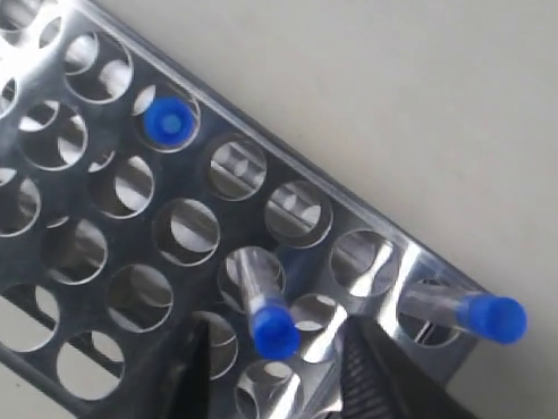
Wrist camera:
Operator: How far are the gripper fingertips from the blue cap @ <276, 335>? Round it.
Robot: approximately 1in
